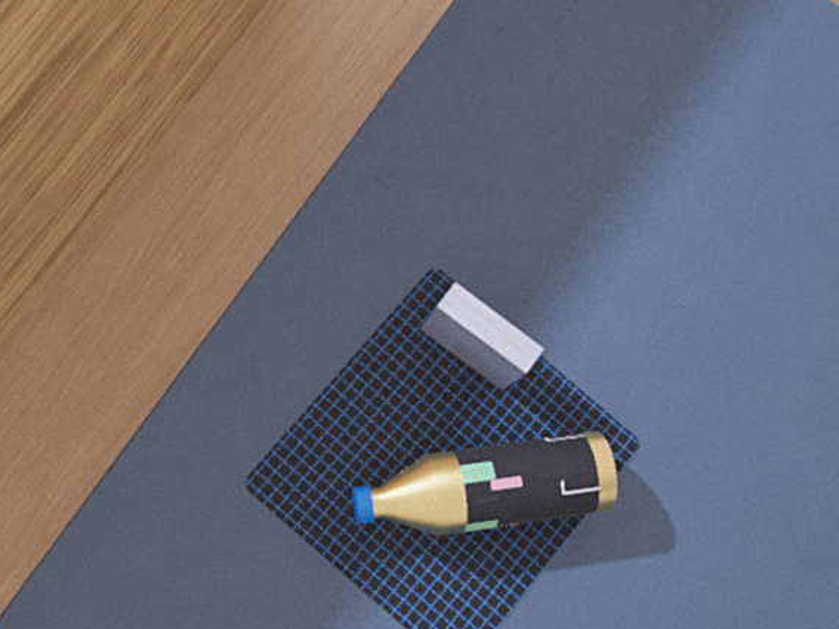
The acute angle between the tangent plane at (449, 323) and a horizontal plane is 89 deg.
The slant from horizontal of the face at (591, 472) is 4 deg.
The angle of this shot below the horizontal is 74 deg.
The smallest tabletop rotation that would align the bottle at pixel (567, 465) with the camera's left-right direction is 9 deg.
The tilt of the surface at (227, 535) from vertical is 90 deg.
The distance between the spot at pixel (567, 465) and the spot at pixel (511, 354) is 103 mm.
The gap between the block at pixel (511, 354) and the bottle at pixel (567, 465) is 50 mm.
